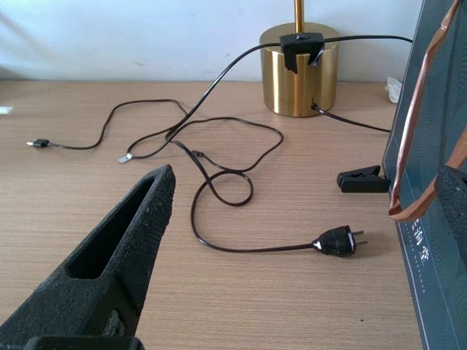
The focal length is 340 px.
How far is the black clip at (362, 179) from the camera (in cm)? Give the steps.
Real span ≈ 6.3 cm
Endpoints: (337, 179), (387, 179)
Apparent span = 387 − 337 = 50 px
Distance = focal length × real span / apparent span = 340 × 6.3 / 50 = 42.8 cm
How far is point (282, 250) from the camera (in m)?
0.377
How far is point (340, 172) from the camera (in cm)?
43.3
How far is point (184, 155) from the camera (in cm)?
49.1
